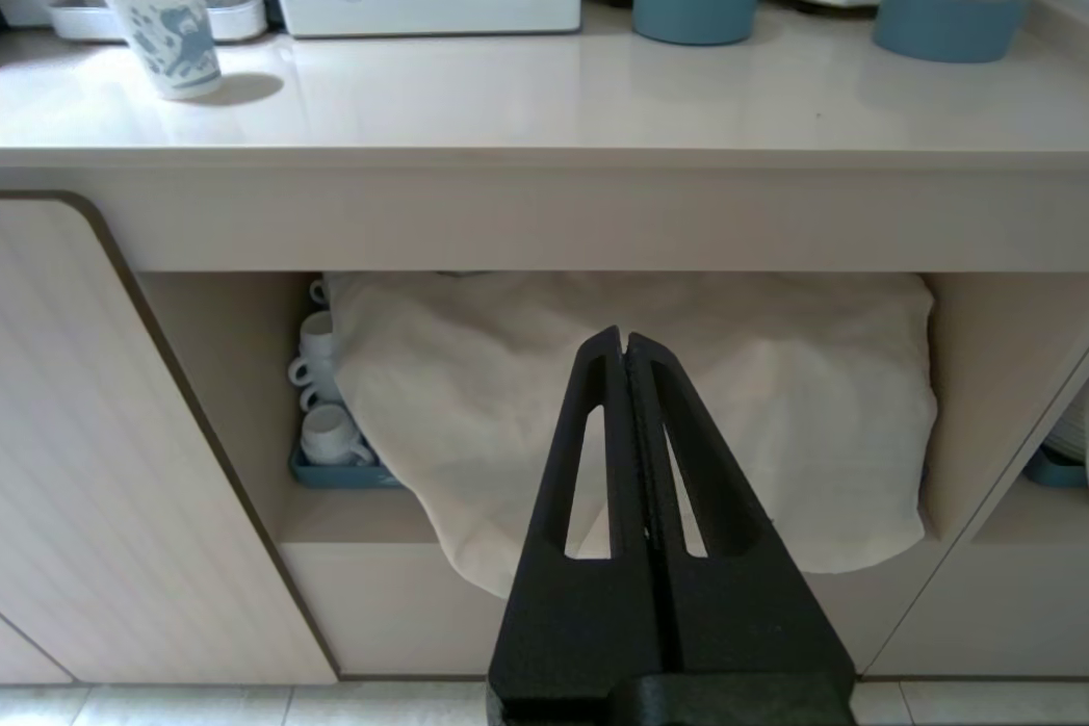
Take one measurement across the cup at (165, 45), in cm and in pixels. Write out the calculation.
Physical span ≈ 5.5 cm
Endpoints: (135, 52), (211, 36)
Span in pixels = √((211 − 135)² + (52 − 36)²) = 78 px
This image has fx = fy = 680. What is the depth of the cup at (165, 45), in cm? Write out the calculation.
Distance = focal length × physical span / span in pixels = 680 × 5.5 / 78 = 47.9 cm
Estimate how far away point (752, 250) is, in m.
0.523
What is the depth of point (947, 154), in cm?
46.7
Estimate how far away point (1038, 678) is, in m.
1.069
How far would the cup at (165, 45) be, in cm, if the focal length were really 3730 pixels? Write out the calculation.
Distance = focal length × physical span / span in pixels = 3730 × 5.5 / 78 = 263.0 cm
